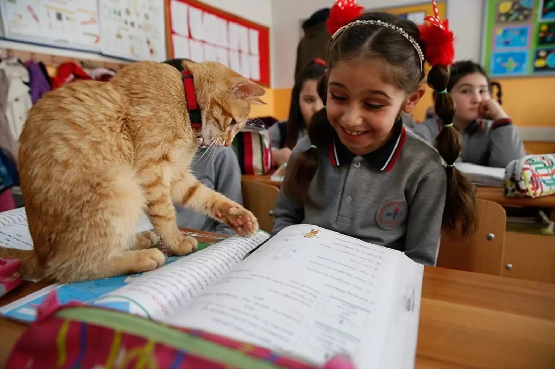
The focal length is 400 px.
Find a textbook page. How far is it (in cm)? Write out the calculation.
Position in the image: (303, 296)
Edge pixels: (165, 318), (396, 285)
Apparent size = sqrt((396 - 165)**2 + (318 - 285)**2) = 233 px
Physical size ~ 21.9 cm
Distance from the camera = focal length * physical size / apparent size = 400 * 21.9 / 233 = 37.6 cm
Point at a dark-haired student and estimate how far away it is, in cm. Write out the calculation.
Position in the image: (377, 147)
Edge pixels: (373, 12), (381, 245)
Apparent size = sqrt((381 - 373)**2 + (245 - 12)**2) = 233 px
Physical size ~ 40.9 cm
Distance from the camera = focal length * physical size / apparent size = 400 * 40.9 / 233 = 70.2 cm
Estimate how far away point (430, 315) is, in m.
0.418
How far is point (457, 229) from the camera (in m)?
0.724
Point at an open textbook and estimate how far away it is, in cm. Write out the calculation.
Position in the image: (483, 174)
Edge pixels: (455, 164), (502, 180)
Apparent size = sqrt((502 - 455)**2 + (180 - 164)**2) = 50 px
Physical size ~ 13.2 cm
Distance from the camera = focal length * physical size / apparent size = 400 * 13.2 / 50 = 105.6 cm
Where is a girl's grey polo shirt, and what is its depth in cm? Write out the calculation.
Position in the image: (374, 195)
Edge pixels: (279, 190), (444, 200)
Apparent size = sqrt((444 - 279)**2 + (200 - 190)**2) = 165 px
Physical size ~ 29.6 cm
Distance from the camera = focal length * physical size / apparent size = 400 * 29.6 / 165 = 71.8 cm
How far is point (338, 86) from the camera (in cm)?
64.9
